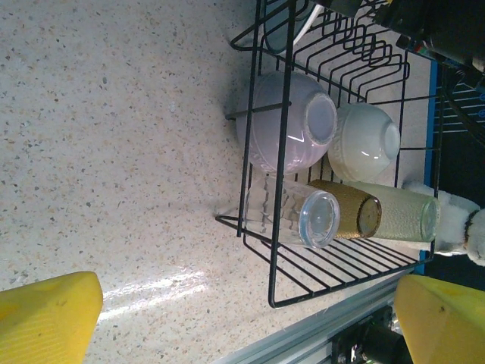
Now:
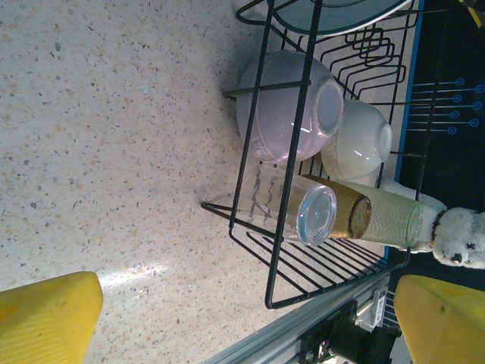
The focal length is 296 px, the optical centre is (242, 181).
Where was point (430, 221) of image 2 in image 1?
[461, 222]
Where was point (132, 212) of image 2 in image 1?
[165, 211]
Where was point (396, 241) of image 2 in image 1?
[412, 237]
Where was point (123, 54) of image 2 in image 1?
[154, 81]
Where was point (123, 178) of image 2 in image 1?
[156, 182]
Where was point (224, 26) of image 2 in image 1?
[237, 51]
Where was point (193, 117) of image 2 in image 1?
[214, 129]
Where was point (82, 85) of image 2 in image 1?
[123, 108]
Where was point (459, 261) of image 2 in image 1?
out of view
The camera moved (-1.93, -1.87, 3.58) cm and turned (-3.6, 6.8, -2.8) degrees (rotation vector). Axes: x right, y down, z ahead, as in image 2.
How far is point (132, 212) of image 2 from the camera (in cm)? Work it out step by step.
Same point in image 1: (165, 211)
Lens distortion: small
Corrected for the turn = (165, 211) rotated by (3.6, -6.8, 2.8) degrees = (126, 188)
Disparity in y = 188 − 212 = -24 px
Pixels from centre = 188 − 181 = 7 px
Depth = (focal length × move down − pixels from centre × move ahead) / disparity = (296 × (-1.87) − 7 × 3.58) / (-24) = (-553.52 − 25.06) / (-24) = -578.58 / (-24) = 24.1 cm
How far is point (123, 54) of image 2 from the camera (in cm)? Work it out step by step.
Same point in image 1: (154, 81)
Lens distortion: small
Corrected for the turn = (154, 81) rotated by (3.6, -6.8, 2.8) degrees = (117, 49)
Disparity in x = 117 − 123 = -6 px, too small to triangulate
Depth ≈ 22.1 cm
